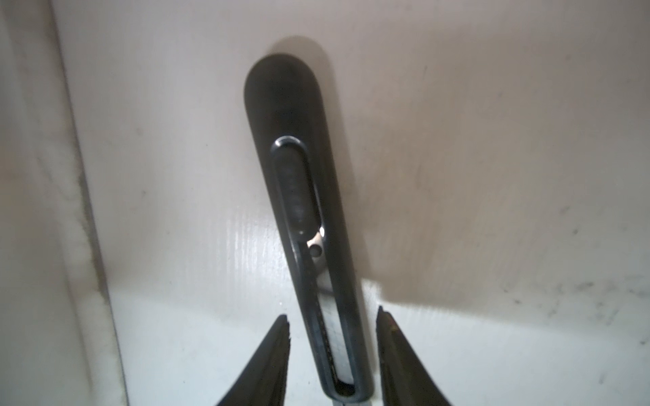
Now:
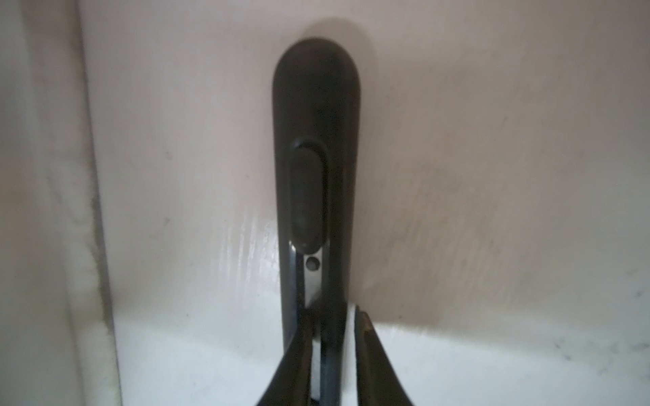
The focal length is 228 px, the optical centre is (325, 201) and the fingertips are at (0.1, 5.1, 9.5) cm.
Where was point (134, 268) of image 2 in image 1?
[121, 240]
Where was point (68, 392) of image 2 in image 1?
[71, 357]
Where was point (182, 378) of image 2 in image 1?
[172, 343]
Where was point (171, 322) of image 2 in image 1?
[157, 289]
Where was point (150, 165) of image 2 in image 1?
[124, 142]
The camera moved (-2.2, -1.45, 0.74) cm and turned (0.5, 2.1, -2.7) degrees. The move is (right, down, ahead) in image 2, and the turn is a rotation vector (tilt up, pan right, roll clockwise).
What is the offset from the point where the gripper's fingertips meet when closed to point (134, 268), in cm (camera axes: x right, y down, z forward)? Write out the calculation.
In image 1: (121, 240)
Lens distortion: small
With the camera's turn undone = (121, 240) rotated by (-0.5, -2.1, 2.7) degrees = (103, 233)
Disparity in y = 233 - 268 = -35 px
Pixels from centre = 233 - 201 = 32 px
Depth = (focal length * move down - pixels from centre * move ahead) / disparity = (228 * (-1.45) - 32 * 0.74) / (-35) = (-330.6 - 23.68) / (-35) = -354.28 / (-35) = 10.1 cm
Right of the camera: about -8.5 cm
Down from the camera: about 2.8 cm
Offset = (right, down, depth) - fingertips = (-8.5, 2.8, 10.1) - (0.1, 5.1, 9.5) = (-8.6, -2.3, 0.6) cm
Between the fingers? no
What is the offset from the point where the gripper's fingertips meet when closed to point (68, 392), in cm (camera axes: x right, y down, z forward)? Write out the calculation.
In image 1: (71, 357)
Lens distortion: small
With the camera's turn undone = (71, 357) rotated by (-0.5, -2.1, 2.7) degrees = (42, 354)
Disparity in y = 354 - 392 = -38 px
Pixels from centre = 354 - 201 = 153 px
Depth = (focal length * move down - pixels from centre * move ahead) / disparity = (228 * (-1.45) - 153 * 0.74) / (-38) = (-330.6 - 113.22) / (-38) = -443.82 / (-38) = 11.7 cm
Right of the camera: about -13.3 cm
Down from the camera: about 9.2 cm
Offset = (right, down, depth) - fingertips = (-13.3, 9.2, 11.7) - (0.1, 5.1, 9.5) = (-13.4, 4.1, 2.2) cm
Between the fingers? no
